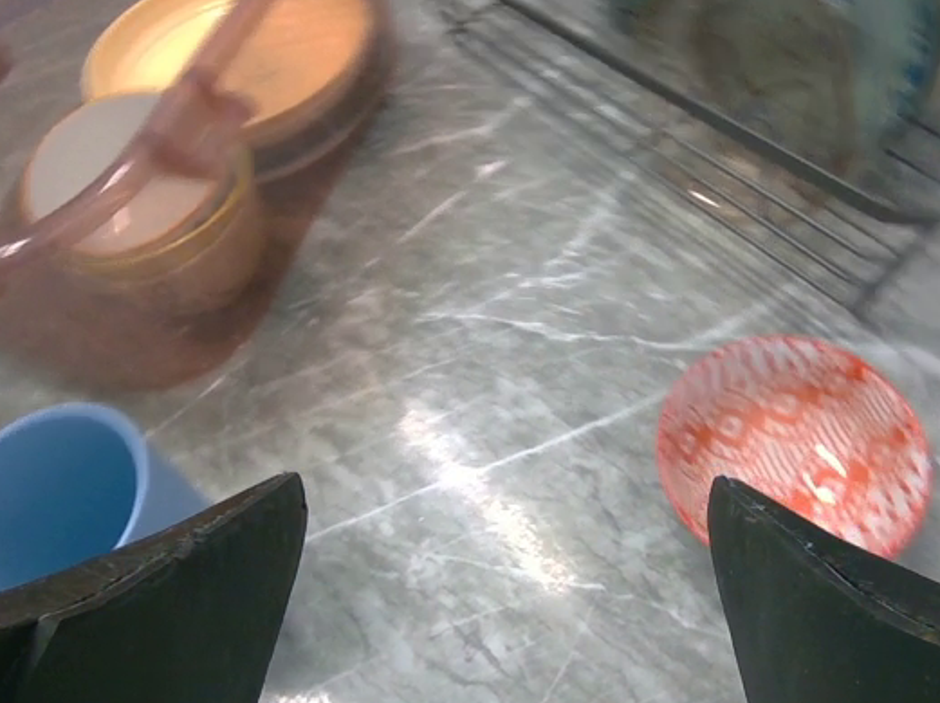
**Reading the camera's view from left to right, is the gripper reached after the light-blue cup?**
yes

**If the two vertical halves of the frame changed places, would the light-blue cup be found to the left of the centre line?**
no

